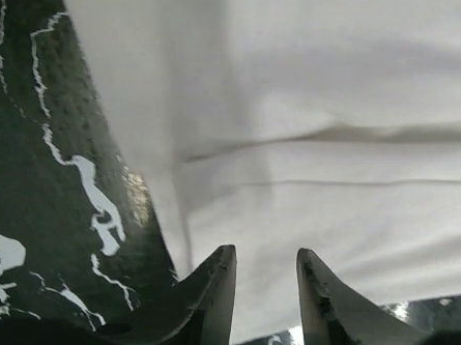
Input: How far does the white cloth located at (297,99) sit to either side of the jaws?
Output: Best guess: 13 mm right.
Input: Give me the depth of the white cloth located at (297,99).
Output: Approximately 168 mm.
